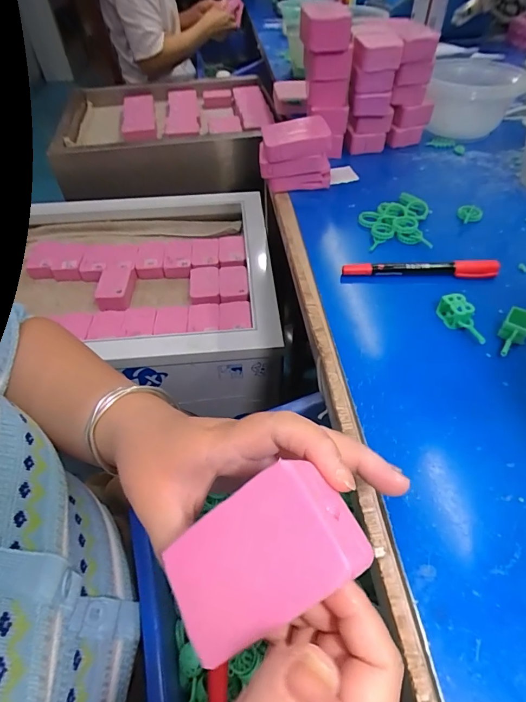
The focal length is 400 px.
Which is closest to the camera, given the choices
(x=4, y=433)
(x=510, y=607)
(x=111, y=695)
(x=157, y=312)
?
(x=510, y=607)

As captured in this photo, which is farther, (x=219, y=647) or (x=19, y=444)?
(x=19, y=444)

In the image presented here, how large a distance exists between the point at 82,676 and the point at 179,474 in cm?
15.8

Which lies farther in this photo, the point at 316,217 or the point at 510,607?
the point at 316,217

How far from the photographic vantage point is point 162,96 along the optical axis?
98.1 centimetres

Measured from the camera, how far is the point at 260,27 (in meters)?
1.067

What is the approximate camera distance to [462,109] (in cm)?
51.4

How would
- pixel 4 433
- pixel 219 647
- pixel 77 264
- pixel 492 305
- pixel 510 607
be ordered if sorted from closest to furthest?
pixel 219 647 < pixel 510 607 < pixel 4 433 < pixel 492 305 < pixel 77 264

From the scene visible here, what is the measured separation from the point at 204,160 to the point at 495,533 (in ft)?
2.597

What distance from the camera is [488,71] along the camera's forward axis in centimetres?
53.4

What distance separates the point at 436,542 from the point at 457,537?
1.2 cm

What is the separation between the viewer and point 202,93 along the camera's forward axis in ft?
3.215

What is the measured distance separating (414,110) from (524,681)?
1.867ft

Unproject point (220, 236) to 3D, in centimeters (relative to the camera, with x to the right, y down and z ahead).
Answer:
(-7.7, -21.0, 72.5)

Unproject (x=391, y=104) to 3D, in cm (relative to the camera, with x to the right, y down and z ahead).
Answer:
(16.1, -30.7, 49.5)

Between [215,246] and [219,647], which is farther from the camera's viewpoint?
[215,246]

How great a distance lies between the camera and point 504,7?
972mm

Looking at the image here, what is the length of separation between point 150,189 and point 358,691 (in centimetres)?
80.6

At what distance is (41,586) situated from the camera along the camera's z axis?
7.72 inches

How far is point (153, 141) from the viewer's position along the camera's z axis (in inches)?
32.17

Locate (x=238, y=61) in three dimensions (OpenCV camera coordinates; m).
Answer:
(-0.076, -0.894, 1.225)

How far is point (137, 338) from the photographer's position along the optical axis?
52.5cm

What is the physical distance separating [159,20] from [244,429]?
115.9 centimetres
